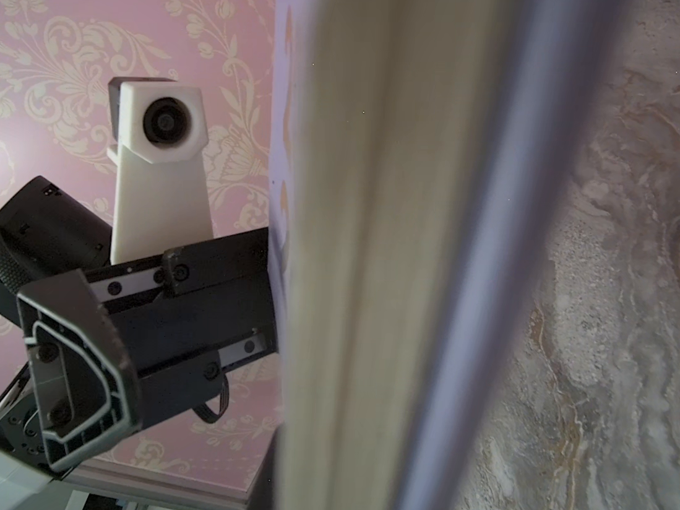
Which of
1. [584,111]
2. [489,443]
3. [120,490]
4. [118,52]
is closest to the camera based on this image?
[584,111]

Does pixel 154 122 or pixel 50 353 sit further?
pixel 154 122

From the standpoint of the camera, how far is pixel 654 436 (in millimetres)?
281

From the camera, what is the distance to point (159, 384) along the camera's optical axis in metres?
0.18

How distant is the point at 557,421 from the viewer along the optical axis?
1.106ft

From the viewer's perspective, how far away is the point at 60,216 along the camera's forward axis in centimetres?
23.1

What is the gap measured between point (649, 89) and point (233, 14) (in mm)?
454

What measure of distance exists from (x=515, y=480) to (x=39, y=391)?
0.34 m

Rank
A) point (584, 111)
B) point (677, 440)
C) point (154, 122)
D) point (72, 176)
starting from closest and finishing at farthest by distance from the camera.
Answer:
point (584, 111)
point (154, 122)
point (677, 440)
point (72, 176)

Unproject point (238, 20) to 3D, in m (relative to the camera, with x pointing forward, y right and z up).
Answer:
(0.510, -0.134, 0.286)

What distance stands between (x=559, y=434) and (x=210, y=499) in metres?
0.64

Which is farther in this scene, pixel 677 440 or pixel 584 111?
pixel 677 440

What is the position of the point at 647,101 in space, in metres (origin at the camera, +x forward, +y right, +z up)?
(0.344, 0.249, 0.118)

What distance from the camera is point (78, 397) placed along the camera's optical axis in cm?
15.4

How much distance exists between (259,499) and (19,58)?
0.60 metres

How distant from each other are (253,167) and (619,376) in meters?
0.47

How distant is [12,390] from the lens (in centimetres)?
28.1

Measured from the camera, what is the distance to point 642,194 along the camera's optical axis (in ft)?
1.07

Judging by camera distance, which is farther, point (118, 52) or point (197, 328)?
point (118, 52)

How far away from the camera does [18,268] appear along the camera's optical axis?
0.729ft

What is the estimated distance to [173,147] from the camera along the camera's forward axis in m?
0.19

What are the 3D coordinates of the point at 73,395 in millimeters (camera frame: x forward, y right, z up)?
(154, -99, -48)

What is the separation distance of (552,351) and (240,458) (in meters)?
0.61
